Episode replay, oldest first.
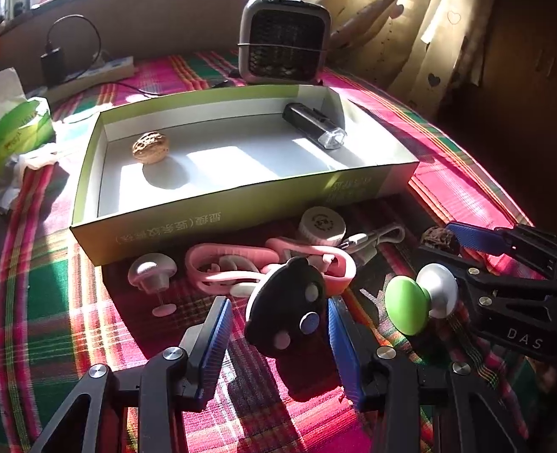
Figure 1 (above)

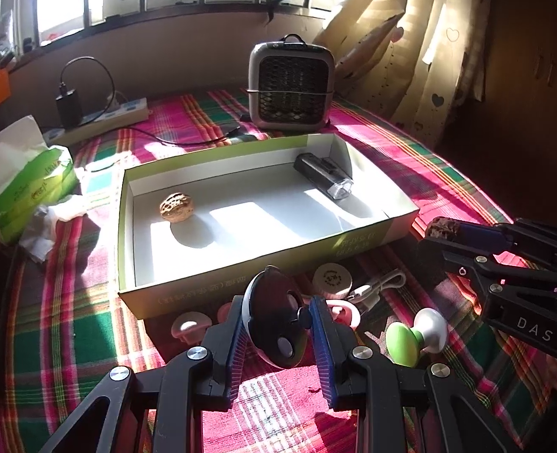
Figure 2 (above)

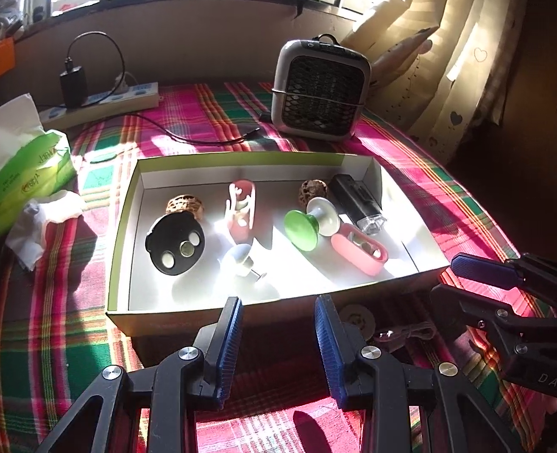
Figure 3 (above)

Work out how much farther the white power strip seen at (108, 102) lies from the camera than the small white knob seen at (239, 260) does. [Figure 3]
Something like 15.5 centimeters.

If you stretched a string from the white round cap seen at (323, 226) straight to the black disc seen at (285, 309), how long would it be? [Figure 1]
Close to 6.0 centimeters.

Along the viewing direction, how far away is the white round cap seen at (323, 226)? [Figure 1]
That's 14.7 centimeters.

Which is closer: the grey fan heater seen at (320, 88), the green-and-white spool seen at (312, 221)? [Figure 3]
The green-and-white spool is nearer.

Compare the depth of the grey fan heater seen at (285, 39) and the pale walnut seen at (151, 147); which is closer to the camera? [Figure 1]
It's the pale walnut.

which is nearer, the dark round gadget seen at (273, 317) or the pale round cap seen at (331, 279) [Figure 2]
The dark round gadget, it seems.

